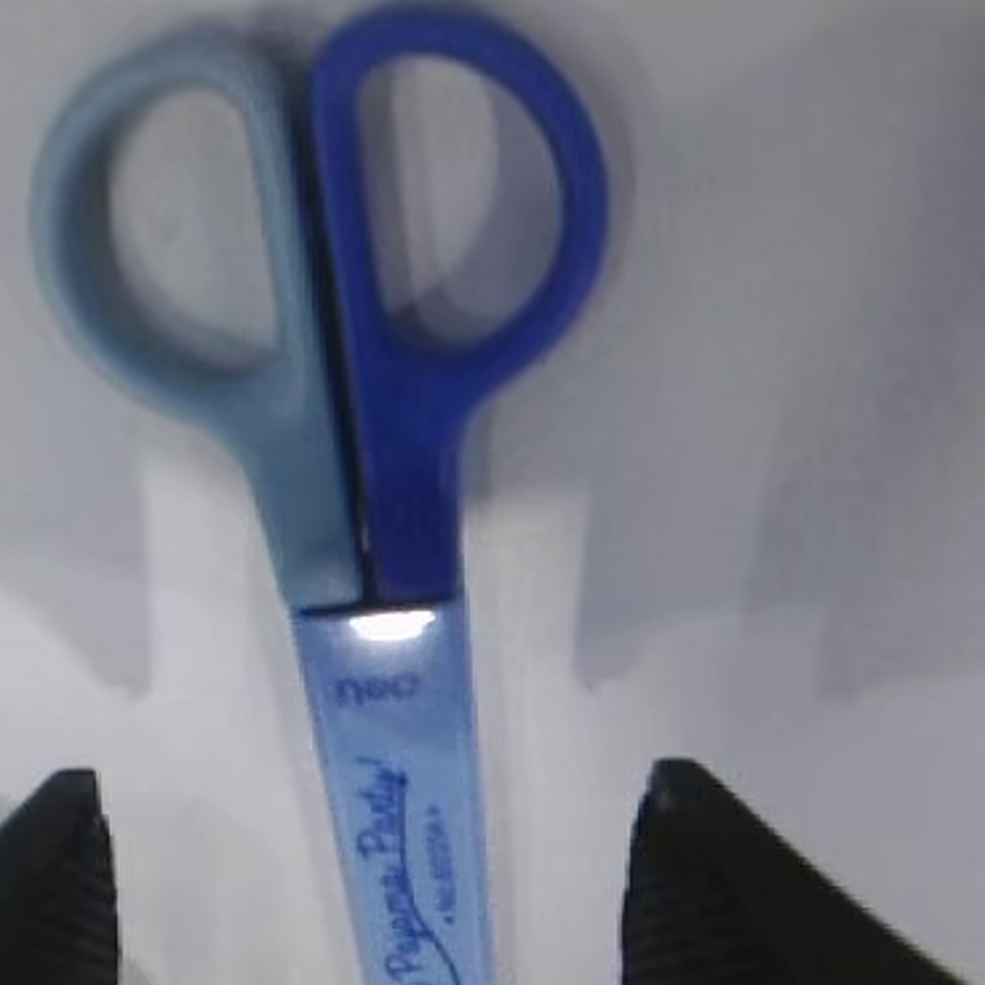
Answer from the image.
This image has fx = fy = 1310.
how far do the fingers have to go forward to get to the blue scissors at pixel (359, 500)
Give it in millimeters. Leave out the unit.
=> 21
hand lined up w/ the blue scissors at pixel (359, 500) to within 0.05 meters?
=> Yes
